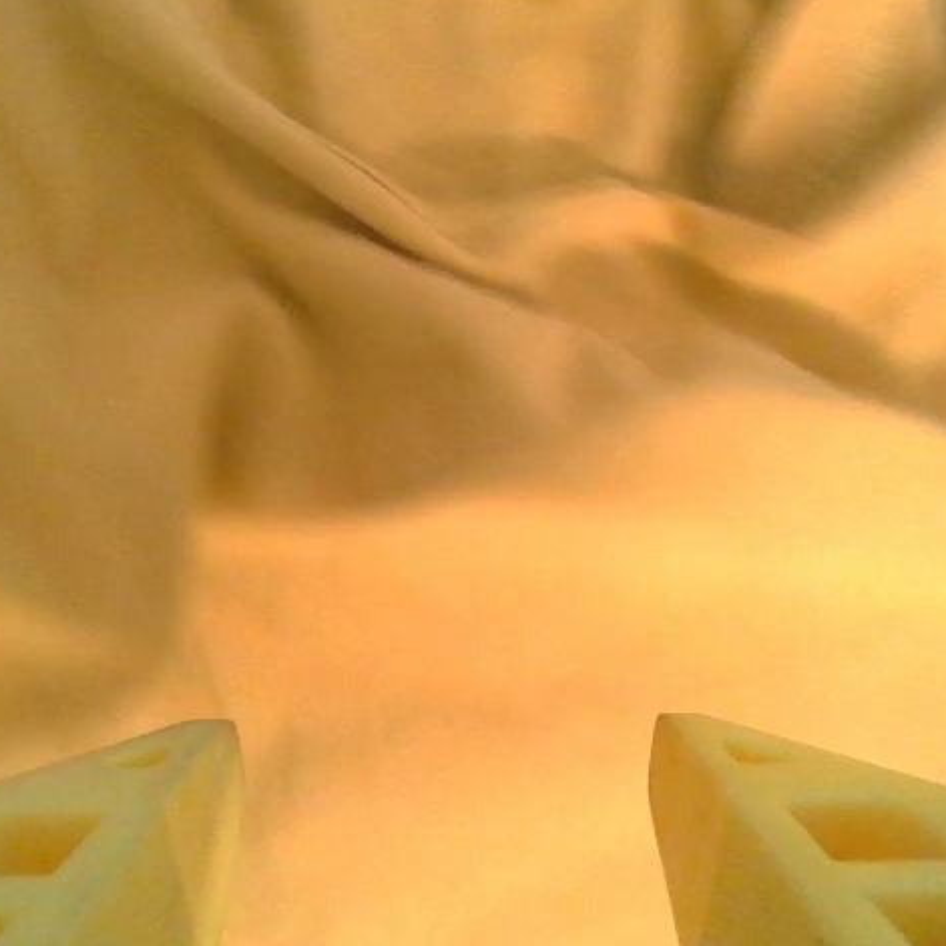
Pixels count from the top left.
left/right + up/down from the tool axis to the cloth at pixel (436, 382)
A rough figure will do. Roughly 0 cm to the left and 2 cm up.
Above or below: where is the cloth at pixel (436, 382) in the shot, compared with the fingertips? In the shot, the cloth at pixel (436, 382) is above the fingertips.
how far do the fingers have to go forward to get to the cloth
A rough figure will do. I'd say 7 cm.
